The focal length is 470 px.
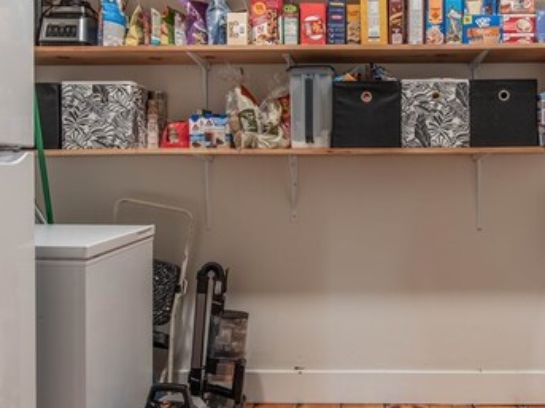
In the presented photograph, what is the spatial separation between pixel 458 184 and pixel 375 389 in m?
0.98

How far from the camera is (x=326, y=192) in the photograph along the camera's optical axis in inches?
83.5

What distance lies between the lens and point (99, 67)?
2.20 m

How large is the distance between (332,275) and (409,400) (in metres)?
0.64

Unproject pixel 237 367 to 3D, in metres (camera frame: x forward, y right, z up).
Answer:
(2.04, -0.13, -0.67)

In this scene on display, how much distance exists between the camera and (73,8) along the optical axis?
1.96 metres

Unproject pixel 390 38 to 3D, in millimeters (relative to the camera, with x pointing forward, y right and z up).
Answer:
(1741, 456, 641)

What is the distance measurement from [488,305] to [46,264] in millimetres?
1721

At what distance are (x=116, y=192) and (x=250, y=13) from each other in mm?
1003

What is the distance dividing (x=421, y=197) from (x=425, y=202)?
0.09 ft

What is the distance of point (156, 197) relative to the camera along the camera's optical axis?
2.24m

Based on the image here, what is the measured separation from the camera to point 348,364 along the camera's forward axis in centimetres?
216

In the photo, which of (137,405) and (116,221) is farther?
(116,221)

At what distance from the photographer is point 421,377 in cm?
209

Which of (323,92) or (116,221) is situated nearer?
(323,92)

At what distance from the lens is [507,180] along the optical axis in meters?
1.97

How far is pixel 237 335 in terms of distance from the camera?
2076 mm

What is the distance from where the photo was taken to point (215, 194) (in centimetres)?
220

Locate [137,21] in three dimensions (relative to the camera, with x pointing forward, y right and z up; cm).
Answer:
(196, -53, 74)

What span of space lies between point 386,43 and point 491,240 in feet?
3.27

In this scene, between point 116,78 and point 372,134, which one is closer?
point 372,134
